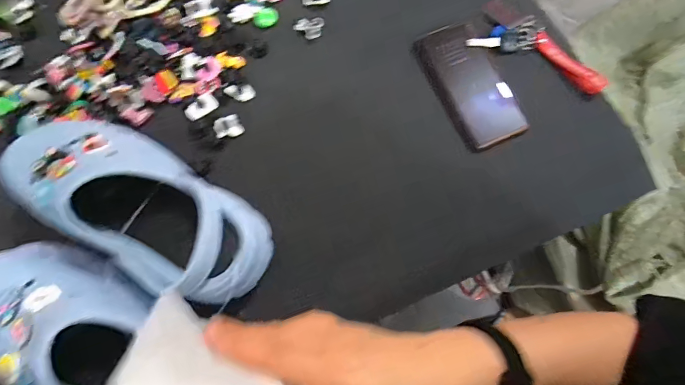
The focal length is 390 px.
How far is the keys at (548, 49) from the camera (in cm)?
46.8
